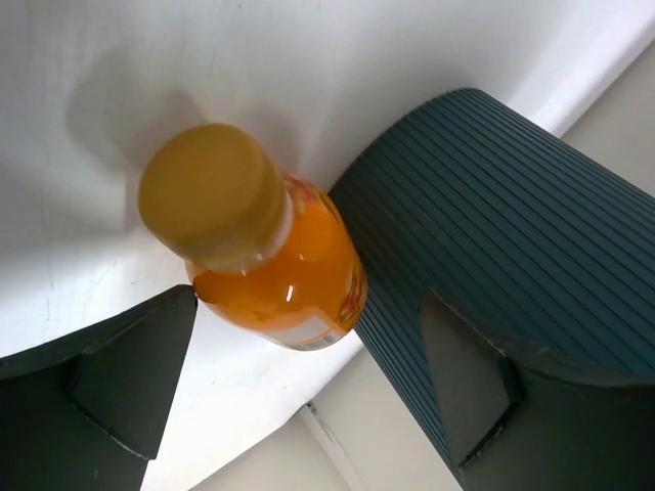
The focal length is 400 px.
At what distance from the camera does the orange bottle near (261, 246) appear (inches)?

Around 4.8 inches.

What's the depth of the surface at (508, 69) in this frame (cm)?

24.4 centimetres, roughly.

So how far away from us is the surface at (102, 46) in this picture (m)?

Approximately 0.096 metres.

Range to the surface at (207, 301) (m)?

The surface at (207, 301) sits about 0.144 metres away.

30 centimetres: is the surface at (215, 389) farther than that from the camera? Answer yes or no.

Yes.

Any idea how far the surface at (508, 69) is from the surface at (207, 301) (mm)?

I'd say 225 millimetres.

